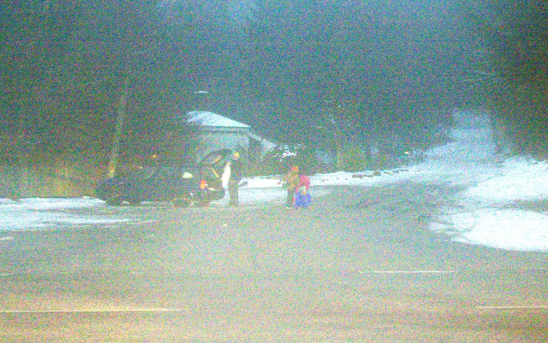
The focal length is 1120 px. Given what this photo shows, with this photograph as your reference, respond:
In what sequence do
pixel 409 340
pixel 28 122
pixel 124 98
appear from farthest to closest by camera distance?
pixel 124 98, pixel 28 122, pixel 409 340

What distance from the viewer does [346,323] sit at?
10306 millimetres

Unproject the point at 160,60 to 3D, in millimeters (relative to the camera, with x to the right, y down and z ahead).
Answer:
(-4201, -4111, 41735)

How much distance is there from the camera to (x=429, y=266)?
1613 cm

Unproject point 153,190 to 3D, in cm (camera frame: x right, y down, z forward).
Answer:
(-397, 61, 3707)

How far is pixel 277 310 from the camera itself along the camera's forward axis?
11083mm

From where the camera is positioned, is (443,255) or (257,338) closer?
(257,338)

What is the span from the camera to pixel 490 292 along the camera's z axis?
41.6 feet

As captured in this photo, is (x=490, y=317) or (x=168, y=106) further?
(x=168, y=106)

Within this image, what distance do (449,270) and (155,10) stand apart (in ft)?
89.2

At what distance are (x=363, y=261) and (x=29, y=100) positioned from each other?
23.5 m

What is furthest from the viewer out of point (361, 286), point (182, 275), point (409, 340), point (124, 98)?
point (124, 98)

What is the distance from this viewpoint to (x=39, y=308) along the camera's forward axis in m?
11.1

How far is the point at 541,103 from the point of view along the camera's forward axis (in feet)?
118

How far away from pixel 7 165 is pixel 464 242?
18.2 m

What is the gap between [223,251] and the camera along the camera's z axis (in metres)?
18.9

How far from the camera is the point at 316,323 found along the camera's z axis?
34.1 ft

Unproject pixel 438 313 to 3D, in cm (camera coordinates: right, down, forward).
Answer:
(160, 138, 1094)

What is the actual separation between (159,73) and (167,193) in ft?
21.1

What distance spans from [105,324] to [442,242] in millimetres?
13558

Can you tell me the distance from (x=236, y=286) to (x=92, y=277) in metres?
2.00

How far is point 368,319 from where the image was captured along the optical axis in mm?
10634

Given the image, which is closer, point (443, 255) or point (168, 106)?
point (443, 255)
